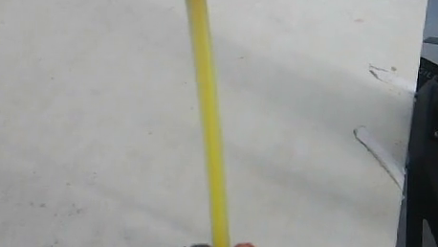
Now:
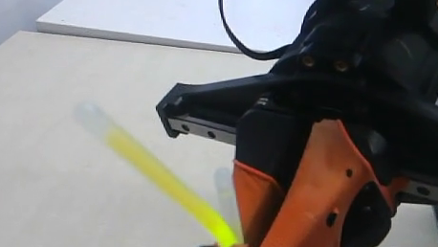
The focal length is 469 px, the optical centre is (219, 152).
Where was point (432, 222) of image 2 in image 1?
[408, 113]
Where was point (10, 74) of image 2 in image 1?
out of view
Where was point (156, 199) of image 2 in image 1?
[143, 9]
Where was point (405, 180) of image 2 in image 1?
moved
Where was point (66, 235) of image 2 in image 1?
[38, 17]
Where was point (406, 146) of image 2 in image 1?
moved
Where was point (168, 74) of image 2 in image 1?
out of view
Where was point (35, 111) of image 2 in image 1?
out of view
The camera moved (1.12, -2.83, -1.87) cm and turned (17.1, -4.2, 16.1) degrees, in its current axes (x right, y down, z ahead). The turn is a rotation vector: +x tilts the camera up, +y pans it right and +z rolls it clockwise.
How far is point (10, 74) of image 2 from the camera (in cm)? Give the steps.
Same point in image 1: out of view, so can't triangulate
Estimated depth ≈ 71.8 cm
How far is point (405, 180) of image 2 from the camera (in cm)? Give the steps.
Same point in image 1: it moved, so can't triangulate
Estimated depth ≈ 17.7 cm
